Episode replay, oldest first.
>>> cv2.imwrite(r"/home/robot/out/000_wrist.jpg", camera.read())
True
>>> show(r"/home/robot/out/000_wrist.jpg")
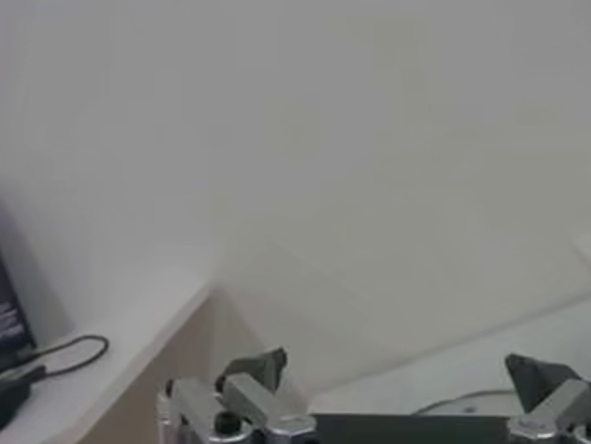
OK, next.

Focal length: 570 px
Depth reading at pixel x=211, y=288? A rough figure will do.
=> ~78 centimeters.
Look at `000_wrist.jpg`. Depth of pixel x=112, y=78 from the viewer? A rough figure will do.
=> ~75 centimeters.
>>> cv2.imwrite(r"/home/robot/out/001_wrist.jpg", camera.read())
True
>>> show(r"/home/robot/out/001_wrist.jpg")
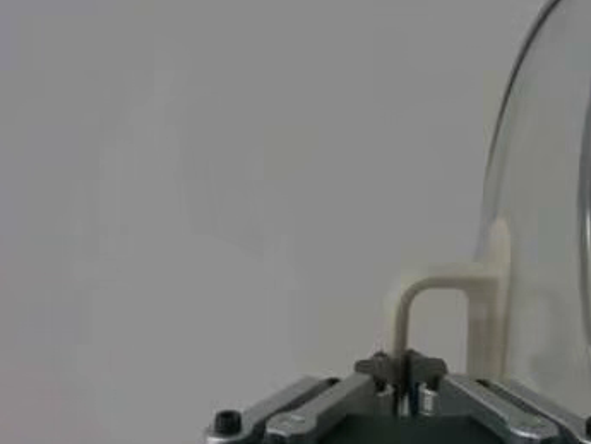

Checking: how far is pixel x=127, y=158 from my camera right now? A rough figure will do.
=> ~56 centimeters.
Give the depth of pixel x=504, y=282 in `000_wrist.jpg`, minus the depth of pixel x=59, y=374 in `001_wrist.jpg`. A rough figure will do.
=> 9 centimeters.
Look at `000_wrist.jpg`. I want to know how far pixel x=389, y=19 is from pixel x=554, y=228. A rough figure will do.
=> ~32 centimeters.
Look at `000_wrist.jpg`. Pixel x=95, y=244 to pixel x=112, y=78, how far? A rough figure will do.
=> ~22 centimeters.
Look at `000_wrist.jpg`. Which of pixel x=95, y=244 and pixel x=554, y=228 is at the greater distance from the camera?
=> Pixel x=95, y=244.
